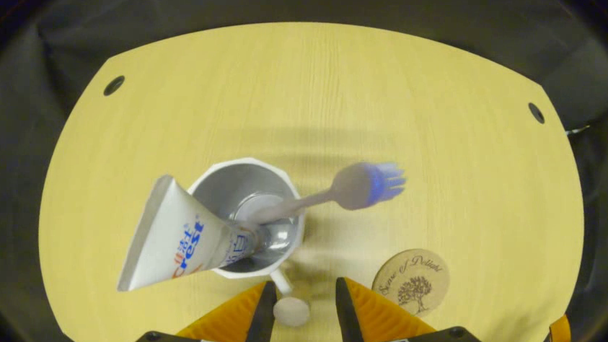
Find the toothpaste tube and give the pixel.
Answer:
(174, 238)

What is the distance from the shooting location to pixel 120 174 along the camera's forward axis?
0.931ft

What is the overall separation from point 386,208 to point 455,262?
124mm

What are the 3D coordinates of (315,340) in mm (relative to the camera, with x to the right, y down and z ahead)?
(13, 219, 196)

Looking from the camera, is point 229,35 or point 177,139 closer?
point 177,139

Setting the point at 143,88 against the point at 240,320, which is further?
the point at 143,88

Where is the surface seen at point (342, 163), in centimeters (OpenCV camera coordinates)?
(4.5, -1.0, 26.6)

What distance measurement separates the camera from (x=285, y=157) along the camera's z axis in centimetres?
27.3

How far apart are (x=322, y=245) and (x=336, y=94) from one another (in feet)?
0.742

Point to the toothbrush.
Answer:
[342, 189]

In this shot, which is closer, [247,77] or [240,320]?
[240,320]

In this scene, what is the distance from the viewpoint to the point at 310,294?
0.219 meters

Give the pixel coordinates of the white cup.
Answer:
(249, 220)

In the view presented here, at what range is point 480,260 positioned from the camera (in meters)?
0.214

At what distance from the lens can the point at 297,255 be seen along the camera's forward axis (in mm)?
235

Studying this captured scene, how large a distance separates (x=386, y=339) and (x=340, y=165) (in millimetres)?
216

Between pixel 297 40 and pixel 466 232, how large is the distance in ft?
1.438

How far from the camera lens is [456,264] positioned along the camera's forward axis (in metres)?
0.218

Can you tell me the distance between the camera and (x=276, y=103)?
0.998 ft

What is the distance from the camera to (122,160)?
0.293 meters
